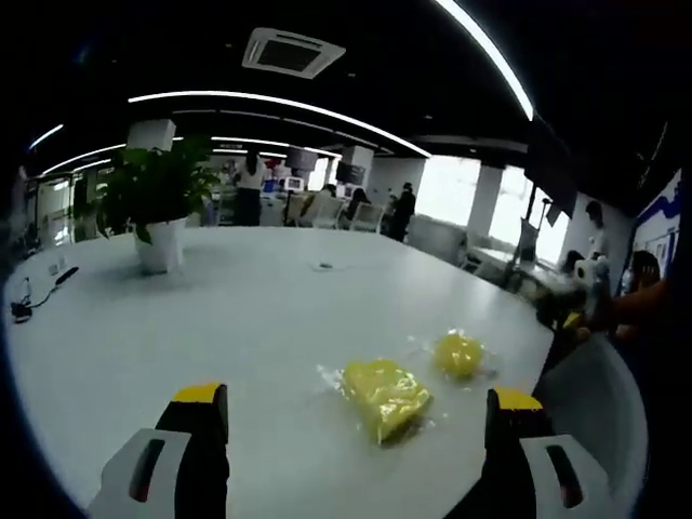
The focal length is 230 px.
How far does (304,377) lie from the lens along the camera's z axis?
262 millimetres

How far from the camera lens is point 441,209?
502.9 cm

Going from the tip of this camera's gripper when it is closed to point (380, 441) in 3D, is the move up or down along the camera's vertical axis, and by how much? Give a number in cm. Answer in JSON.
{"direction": "down", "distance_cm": 10.7}

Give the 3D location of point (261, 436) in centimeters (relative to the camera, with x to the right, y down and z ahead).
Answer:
(-9.3, 14.9, 17.0)

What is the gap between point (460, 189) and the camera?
4623mm

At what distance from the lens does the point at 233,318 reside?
0.34m

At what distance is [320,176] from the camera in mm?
5703

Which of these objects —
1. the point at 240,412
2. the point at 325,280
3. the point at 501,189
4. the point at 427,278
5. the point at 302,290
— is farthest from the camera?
the point at 501,189

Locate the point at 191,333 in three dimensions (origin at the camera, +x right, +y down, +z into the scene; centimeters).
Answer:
(-24.7, 7.6, 26.9)

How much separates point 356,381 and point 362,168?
3958 millimetres

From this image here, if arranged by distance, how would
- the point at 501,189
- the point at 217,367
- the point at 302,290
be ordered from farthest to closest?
1. the point at 501,189
2. the point at 302,290
3. the point at 217,367

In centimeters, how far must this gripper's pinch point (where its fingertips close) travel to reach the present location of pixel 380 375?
12.6

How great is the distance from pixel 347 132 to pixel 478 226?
3.83 meters

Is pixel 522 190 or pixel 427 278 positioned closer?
pixel 427 278

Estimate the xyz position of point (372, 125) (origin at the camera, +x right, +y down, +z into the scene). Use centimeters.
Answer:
(28.8, -309.4, 377.2)

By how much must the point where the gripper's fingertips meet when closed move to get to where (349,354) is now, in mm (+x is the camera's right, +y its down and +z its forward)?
(-9, 55, 200)

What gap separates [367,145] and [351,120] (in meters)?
2.26

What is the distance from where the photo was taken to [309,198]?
9.325 ft

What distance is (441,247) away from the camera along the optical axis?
65.95 inches

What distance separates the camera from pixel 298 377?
26.0cm

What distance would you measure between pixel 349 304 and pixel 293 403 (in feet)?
0.90

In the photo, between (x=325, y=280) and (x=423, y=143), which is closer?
(x=325, y=280)

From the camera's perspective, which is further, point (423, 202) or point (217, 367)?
point (423, 202)

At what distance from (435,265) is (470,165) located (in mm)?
4835

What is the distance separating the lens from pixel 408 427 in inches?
8.51

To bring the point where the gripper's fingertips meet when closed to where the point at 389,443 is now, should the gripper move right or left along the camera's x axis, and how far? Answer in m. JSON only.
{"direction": "right", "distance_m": 0.036}

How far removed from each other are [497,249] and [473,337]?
4330 mm
